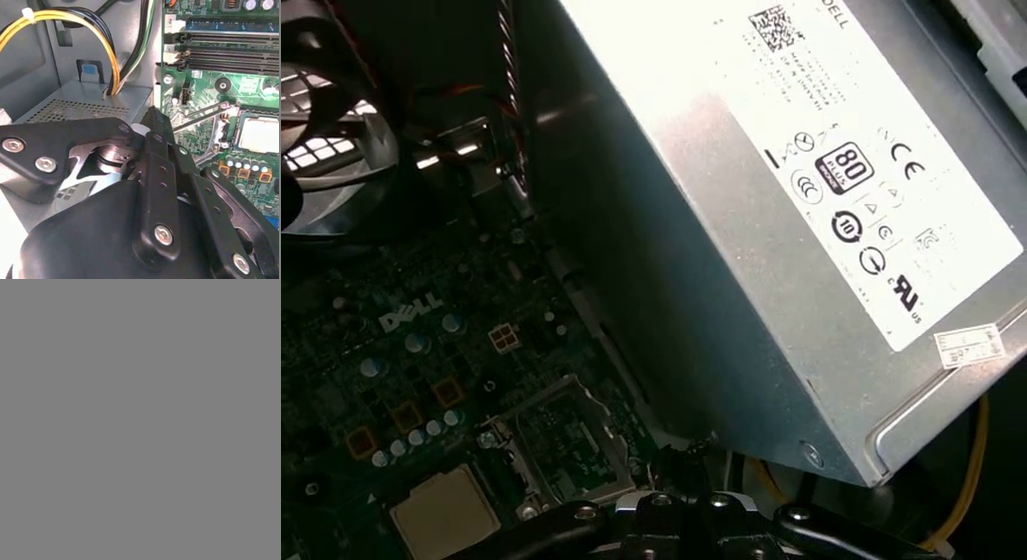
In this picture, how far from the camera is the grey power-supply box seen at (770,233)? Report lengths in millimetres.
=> 88 millimeters
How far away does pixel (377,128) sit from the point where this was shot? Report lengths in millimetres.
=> 139 millimeters
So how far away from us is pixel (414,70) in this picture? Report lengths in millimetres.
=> 136 millimeters
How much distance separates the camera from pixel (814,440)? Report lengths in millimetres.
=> 89 millimeters
